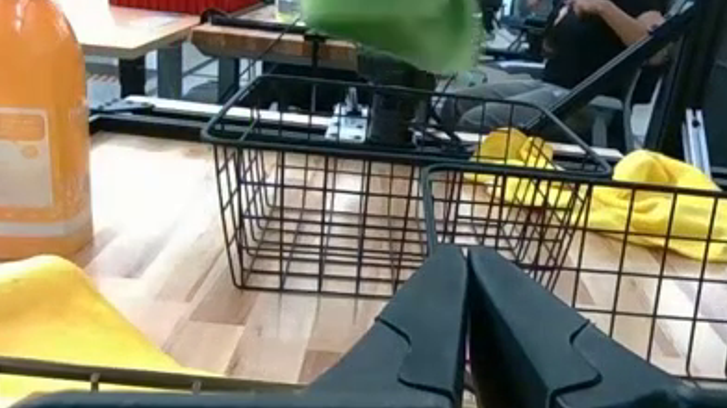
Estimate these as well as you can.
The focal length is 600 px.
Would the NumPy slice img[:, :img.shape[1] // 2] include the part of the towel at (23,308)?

yes

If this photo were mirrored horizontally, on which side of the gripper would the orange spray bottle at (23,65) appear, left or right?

right

